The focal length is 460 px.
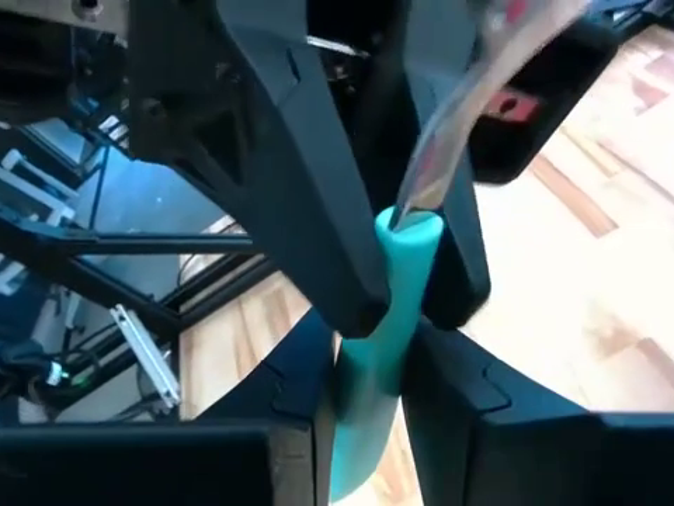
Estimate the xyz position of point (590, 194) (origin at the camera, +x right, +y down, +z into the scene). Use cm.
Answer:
(24.7, -5.7, 44.6)

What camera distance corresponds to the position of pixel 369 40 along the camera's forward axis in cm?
11.4

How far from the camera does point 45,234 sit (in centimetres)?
50.6

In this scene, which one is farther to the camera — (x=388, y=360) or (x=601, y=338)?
(x=601, y=338)

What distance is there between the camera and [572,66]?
138 mm

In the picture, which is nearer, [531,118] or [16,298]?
[531,118]

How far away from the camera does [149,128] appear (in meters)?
0.100

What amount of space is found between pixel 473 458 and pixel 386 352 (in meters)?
0.023

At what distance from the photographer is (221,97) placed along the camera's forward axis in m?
0.092

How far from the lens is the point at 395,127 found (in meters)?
0.096

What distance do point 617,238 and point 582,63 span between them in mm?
328

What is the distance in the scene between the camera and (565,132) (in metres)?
0.503

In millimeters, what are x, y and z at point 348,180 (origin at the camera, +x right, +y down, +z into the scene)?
(2, -11, 68)

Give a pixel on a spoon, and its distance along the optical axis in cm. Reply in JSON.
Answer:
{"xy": [391, 274], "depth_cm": 6.8}

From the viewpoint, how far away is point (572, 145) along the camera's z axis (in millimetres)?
488

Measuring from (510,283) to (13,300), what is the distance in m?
2.756

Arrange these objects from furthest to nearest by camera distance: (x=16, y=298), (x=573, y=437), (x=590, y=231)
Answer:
1. (x=16, y=298)
2. (x=590, y=231)
3. (x=573, y=437)

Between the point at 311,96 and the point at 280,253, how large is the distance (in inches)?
1.05
